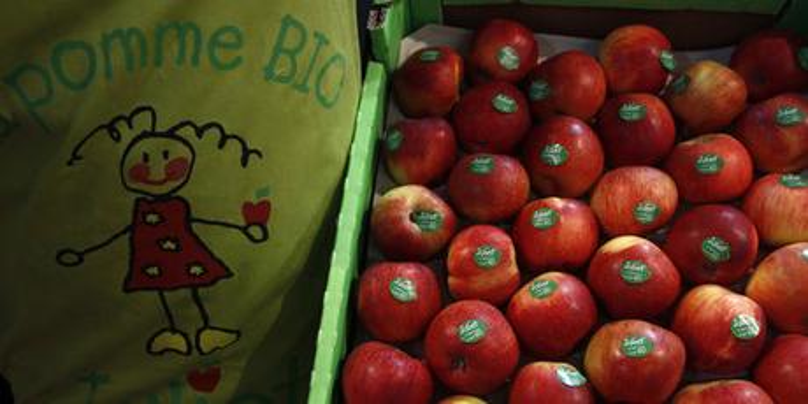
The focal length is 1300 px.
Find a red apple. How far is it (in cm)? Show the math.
Pixel: (471, 346)
Edge pixels: (443, 310), (501, 385)
Size in pixels = sqrt((501 - 443)^2 + (385 - 310)^2) = 95 px
Physical size ≈ 7.6 cm
Depth = focal length * physical size / size in pixels = 1300 * 7.6 / 95 = 104.0 cm
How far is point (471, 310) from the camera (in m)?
1.050
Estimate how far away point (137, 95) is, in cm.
96.8
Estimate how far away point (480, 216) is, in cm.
113.1
